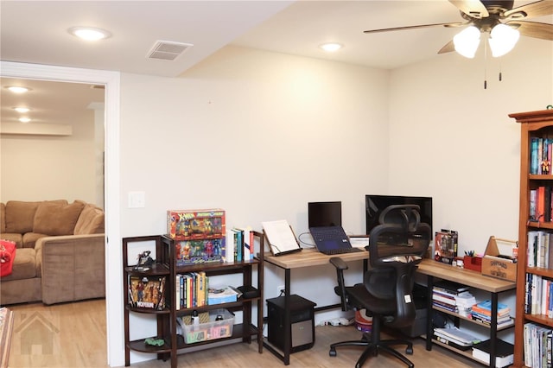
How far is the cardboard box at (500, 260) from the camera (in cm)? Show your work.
Edges: (499, 238), (499, 278)
Actual span ≈ 29.0 cm
Span in pixels = 278 - 238 = 40 px
Focal length ≈ 450 px
Depth = focal length · actual span / span in pixels = 450 · 29.0 / 40 = 326.2 cm
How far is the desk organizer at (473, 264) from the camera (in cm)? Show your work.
Edges: (462, 262), (481, 262)
Actual span ≈ 14.4 cm
Span in pixels = 481 - 462 = 19 px
Depth = focal length · actual span / span in pixels = 450 · 14.4 / 19 = 341.1 cm
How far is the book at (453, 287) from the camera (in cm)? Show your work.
Edges: (433, 285), (468, 290)
Actual span ≈ 27.6 cm
Span in pixels = √((468 - 433)² + (290 - 285)²) = 35 px
Depth = focal length · actual span / span in pixels = 450 · 27.6 / 35 = 354.9 cm
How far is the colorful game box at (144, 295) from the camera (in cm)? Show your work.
Edges: (128, 292), (164, 292)
Actual span ≈ 25.4 cm
Span in pixels = 164 - 128 = 36 px
Depth = focal length · actual span / span in pixels = 450 · 25.4 / 36 = 317.5 cm
